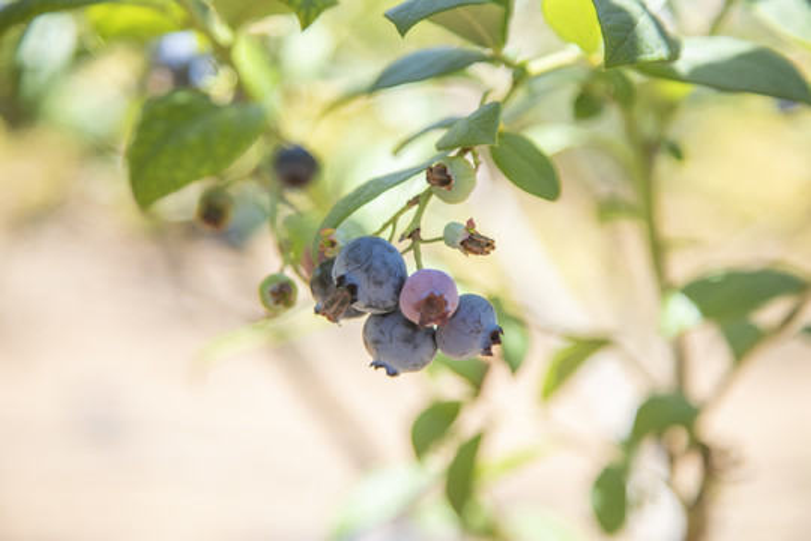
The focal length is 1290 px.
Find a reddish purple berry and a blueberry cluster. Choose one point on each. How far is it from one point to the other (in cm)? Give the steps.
Reddish purple berry: pixel (428, 298), depth ≈ 23.0 cm
Blueberry cluster: pixel (403, 307), depth ≈ 23.4 cm
Difference in the image plane ≈ 0.5 cm
Depth difference = 23.4 - 23.0 = 0.4 cm
Total distance = √(difference in the image plane² + depth difference²) = √(0.5² + 0.4²) = 0.6 cm
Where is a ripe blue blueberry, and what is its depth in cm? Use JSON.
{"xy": [370, 274], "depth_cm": 23.2}
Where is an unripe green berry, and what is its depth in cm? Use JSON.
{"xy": [452, 179], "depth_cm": 23.5}
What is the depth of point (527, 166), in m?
0.250
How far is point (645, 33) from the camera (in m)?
0.232
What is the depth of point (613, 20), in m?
0.229
